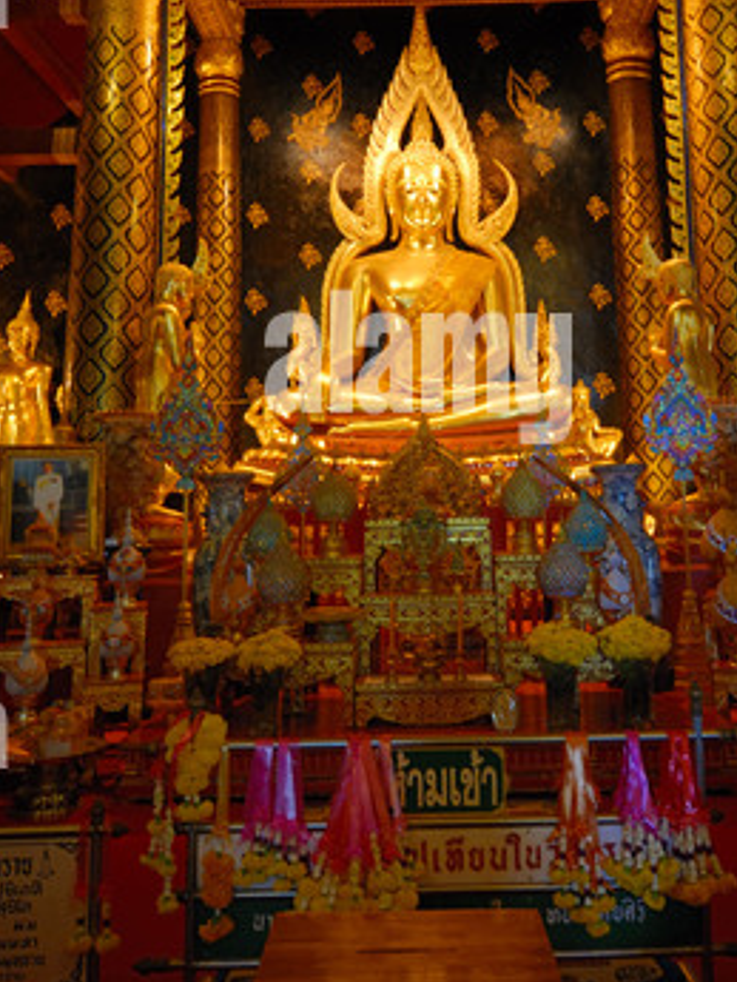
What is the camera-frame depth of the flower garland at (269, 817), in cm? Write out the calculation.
Edge pixels: (287, 742), (267, 888)
Real size across the line of sight: about 26.8 cm
Apparent size = sqrt((287 - 267)^2 + (888 - 742)^2) = 147 px
Focal length: about 1030 px
Distance from the camera = focal length * real size / apparent size = 1030 * 26.8 / 147 = 187.8 cm
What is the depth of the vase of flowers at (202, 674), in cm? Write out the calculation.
Edge pixels: (202, 636), (202, 711)
Real size across the line of sight: about 21.9 cm
Apparent size = 711 - 636 = 75 px
Distance from the camera = focal length * real size / apparent size = 1030 * 21.9 / 75 = 300.8 cm
